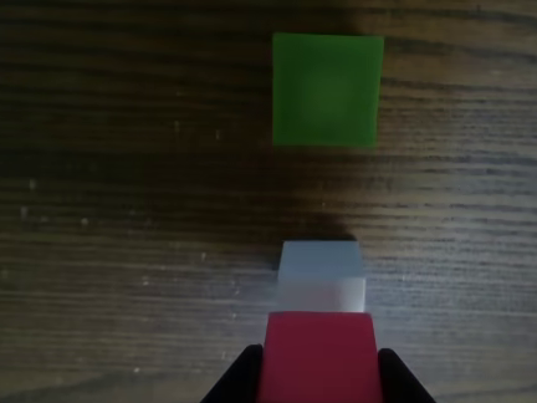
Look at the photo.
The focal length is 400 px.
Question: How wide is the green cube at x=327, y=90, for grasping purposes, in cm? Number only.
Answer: 2.6

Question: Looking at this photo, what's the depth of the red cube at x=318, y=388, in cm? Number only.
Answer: 7.9

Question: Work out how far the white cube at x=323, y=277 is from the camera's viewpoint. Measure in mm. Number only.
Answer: 111

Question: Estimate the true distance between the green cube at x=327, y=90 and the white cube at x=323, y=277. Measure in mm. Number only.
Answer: 49

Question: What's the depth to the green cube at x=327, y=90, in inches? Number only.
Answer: 3.8

